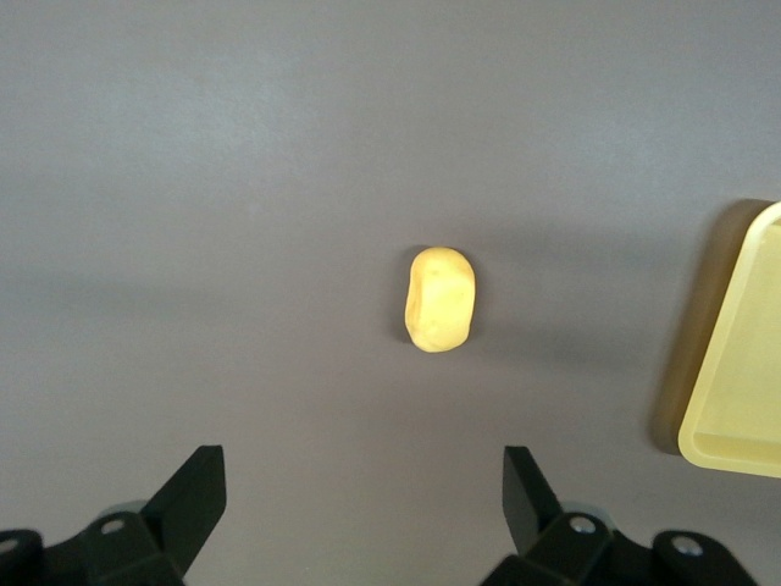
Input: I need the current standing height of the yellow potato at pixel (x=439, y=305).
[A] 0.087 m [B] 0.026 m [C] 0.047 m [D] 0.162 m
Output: C
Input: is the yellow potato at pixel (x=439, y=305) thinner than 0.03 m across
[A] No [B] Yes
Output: A
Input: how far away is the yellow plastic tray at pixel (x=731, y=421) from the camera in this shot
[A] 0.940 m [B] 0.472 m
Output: B
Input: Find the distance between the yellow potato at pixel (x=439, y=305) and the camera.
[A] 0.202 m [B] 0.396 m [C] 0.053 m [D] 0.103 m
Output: B
